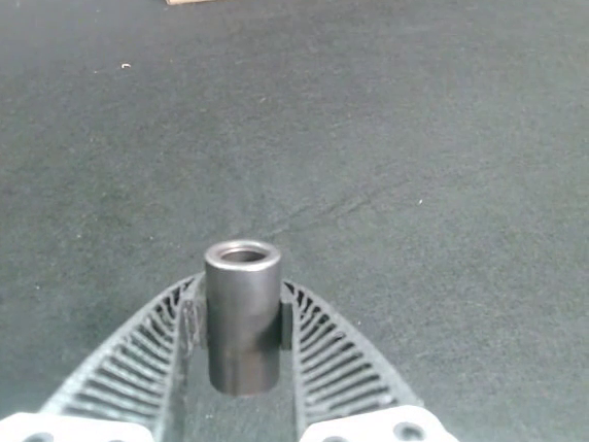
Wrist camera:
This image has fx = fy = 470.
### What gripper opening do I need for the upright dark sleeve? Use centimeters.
1.9

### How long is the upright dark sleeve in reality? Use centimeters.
4.0

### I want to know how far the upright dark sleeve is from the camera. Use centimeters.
11.6

